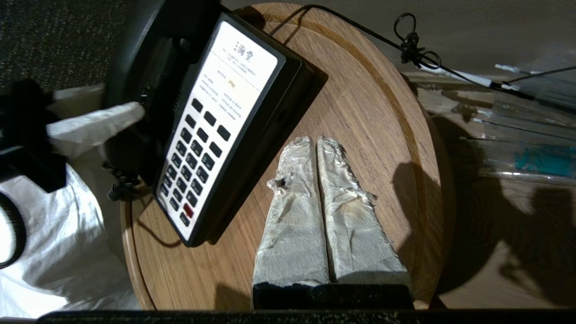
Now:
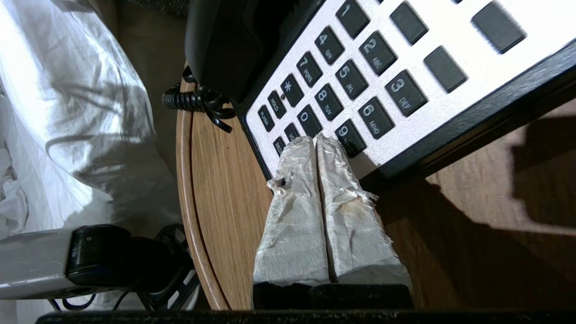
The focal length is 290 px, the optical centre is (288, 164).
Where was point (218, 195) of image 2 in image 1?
[154, 254]
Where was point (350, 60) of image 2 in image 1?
[191, 153]
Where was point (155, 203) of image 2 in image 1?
[111, 297]
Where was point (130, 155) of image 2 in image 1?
[85, 254]
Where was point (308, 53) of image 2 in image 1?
[176, 153]
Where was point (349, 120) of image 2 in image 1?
[196, 179]
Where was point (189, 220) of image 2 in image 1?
[136, 280]
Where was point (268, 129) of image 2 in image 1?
[168, 195]
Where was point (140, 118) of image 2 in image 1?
[91, 222]
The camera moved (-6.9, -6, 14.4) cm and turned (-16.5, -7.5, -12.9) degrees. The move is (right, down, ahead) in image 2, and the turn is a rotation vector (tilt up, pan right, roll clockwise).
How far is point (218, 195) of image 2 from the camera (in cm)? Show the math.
Same point in image 1: (154, 254)
Lens distortion: small
Corrected for the turn = (154, 254) rotated by (16.5, 7.5, 12.9) degrees = (195, 141)
Disparity in y = 141 - 195 = -54 px
Pixels from centre = 141 - 164 = -23 px
Depth = (focal length * move down - pixels from centre * move ahead) / disparity = (290 * (-6) - (-23) * 14.4) / (-54) = (-1740 - (-331.2)) / (-54) = -1408.8 / (-54) = 26.1 cm
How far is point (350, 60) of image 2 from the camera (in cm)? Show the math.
Same point in image 1: (191, 153)
Lens distortion: small
Corrected for the turn = (191, 153) rotated by (16.5, 7.5, 12.9) degrees = (241, 50)
Disparity in x = 241 - 350 = -109 px
Pixels from centre = 241 - 288 = -47 px
Depth = (focal length * move right - pixels from centre * move ahead) / disparity = (290 * (-6.9) - (-47) * 14.4) / (-109) = (-2001 - (-676.8)) / (-109) = -1324.2 / (-109) = 12.1 cm
